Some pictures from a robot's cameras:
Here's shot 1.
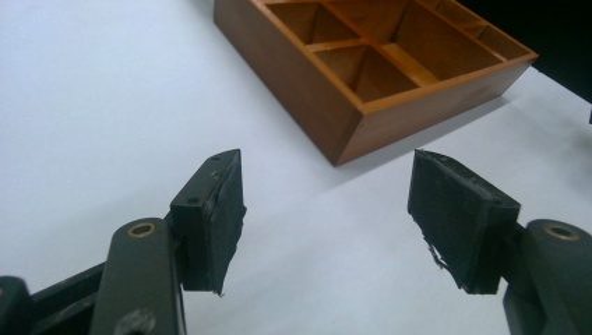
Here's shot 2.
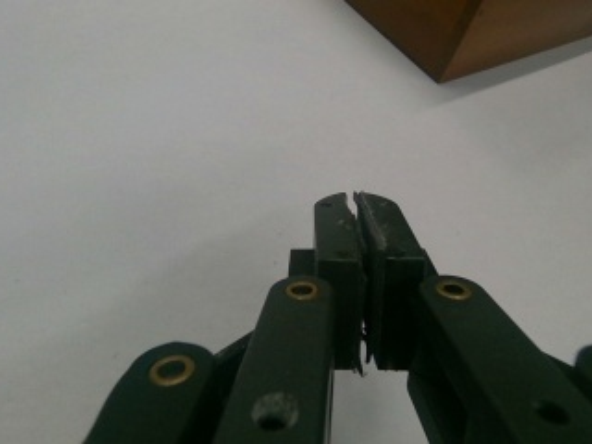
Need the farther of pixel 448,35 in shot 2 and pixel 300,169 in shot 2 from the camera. Of pixel 448,35 in shot 2 and pixel 300,169 in shot 2, the one farther from the camera is pixel 448,35 in shot 2.
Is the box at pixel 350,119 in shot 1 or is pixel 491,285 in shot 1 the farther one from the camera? Of the pair the box at pixel 350,119 in shot 1 and pixel 491,285 in shot 1, the one farther out is the box at pixel 350,119 in shot 1.
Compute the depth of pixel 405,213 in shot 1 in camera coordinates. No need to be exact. Along the camera's viewing axis, pixel 405,213 in shot 1 is 20 cm out.
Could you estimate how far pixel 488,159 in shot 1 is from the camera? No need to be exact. Along the camera's viewing axis, pixel 488,159 in shot 1 is 26 cm out.
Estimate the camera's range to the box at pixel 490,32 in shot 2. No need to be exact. The camera sees the box at pixel 490,32 in shot 2 at a depth of 20 cm.
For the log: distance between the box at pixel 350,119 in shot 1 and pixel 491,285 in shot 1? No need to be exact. As the crow flies, the box at pixel 350,119 in shot 1 to pixel 491,285 in shot 1 is 12 cm.
